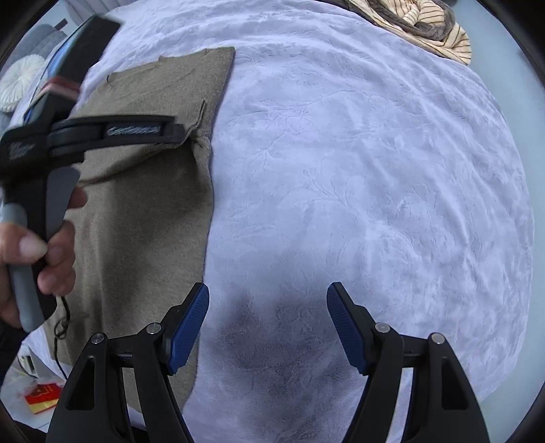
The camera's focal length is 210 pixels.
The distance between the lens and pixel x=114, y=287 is 19 centimetres.
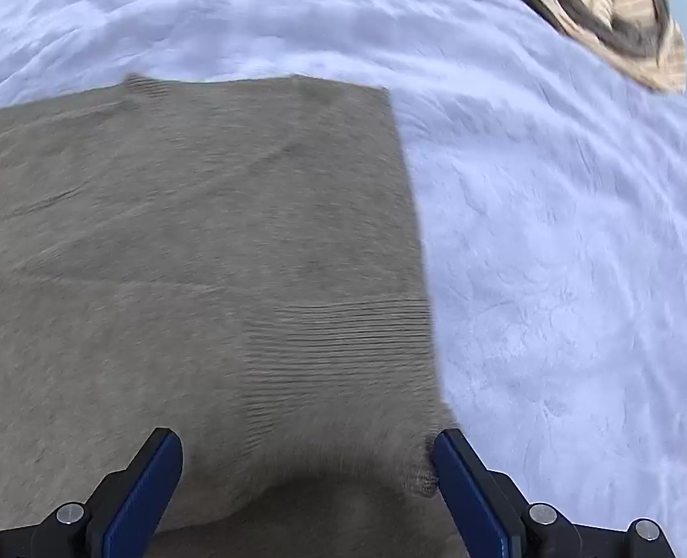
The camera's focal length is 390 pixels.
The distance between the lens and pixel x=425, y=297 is 17 centimetres.
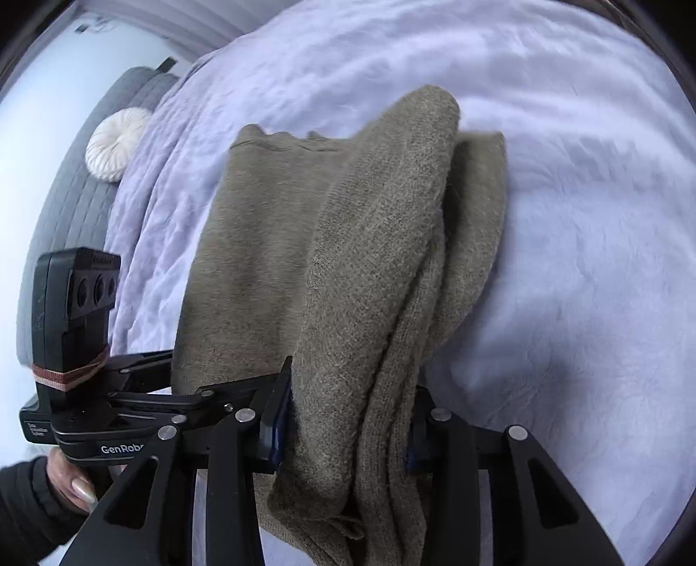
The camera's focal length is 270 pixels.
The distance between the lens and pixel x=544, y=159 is 10 centimetres.
